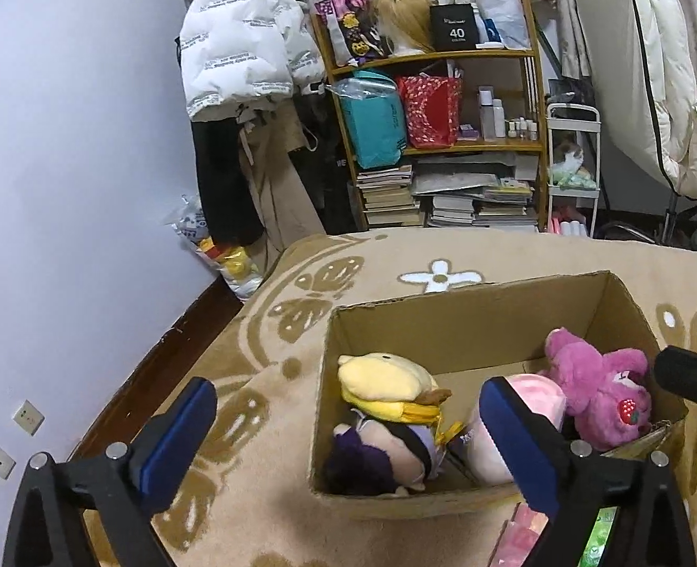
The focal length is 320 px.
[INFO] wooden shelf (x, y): <493, 146>
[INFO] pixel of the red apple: not in view
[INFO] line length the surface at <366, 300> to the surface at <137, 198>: 965 millimeters
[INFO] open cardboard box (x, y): <464, 294>
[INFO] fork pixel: fork not visible
